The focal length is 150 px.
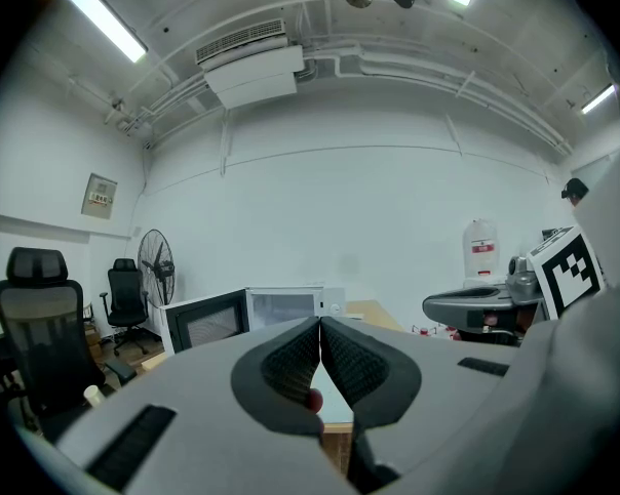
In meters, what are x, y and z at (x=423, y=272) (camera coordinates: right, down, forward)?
(0.965, 0.218, 1.135)

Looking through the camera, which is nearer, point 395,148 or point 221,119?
point 395,148

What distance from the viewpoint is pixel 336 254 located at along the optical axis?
1246 mm

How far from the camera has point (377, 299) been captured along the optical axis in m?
1.176

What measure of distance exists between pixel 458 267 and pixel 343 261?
1.105 metres

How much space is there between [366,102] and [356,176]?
1051 millimetres

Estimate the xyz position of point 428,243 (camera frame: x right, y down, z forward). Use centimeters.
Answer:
(102.9, -2.9, 114.4)

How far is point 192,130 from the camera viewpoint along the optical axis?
5.082 feet

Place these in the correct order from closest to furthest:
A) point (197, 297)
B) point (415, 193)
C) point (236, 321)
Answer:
1. point (236, 321)
2. point (415, 193)
3. point (197, 297)

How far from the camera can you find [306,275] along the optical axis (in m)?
1.268

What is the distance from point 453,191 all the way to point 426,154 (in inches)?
18.15

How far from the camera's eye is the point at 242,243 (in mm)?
1358

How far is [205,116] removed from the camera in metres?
1.461

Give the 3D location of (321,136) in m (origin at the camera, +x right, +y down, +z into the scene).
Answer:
(0.110, -1.101, 1.330)

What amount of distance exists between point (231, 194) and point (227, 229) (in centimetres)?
35.4

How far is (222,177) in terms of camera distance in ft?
4.717

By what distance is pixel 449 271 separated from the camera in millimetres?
1099

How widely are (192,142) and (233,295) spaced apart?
225.7 centimetres

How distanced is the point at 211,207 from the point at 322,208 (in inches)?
44.73

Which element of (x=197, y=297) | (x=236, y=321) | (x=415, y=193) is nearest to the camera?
(x=236, y=321)

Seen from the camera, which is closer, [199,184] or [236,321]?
[236,321]

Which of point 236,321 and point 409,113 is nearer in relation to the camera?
point 236,321

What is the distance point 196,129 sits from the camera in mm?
1541
